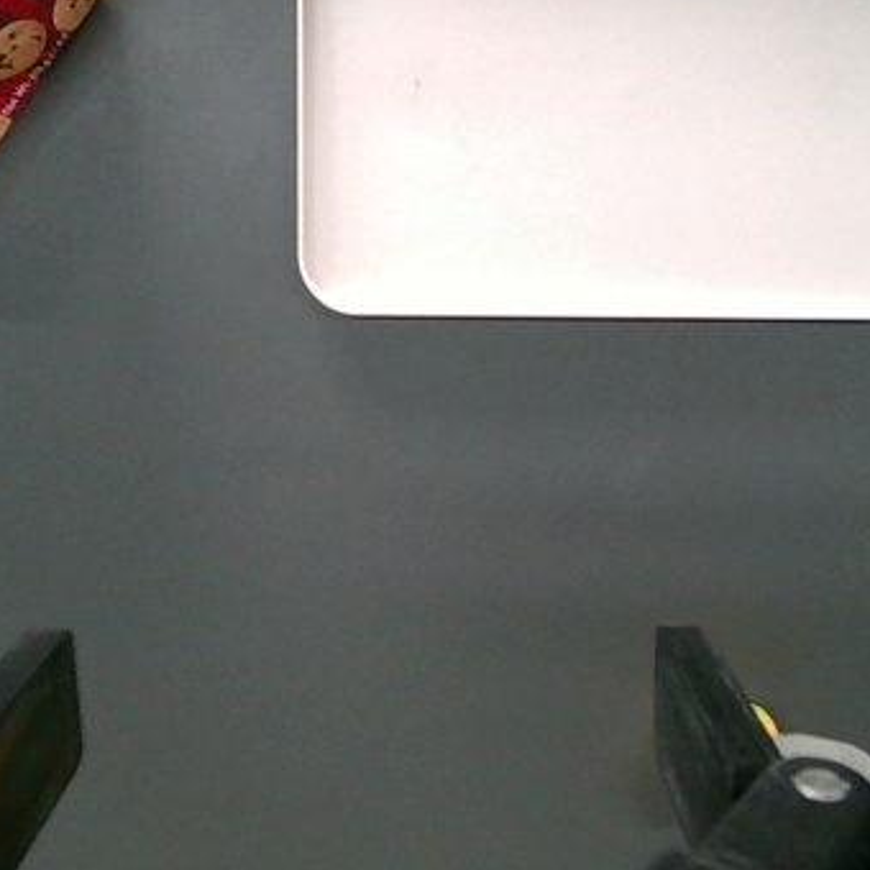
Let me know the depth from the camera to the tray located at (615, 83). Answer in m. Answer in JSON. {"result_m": 0.556}
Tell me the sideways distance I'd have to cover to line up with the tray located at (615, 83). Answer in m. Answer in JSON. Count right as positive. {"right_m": 0.117}
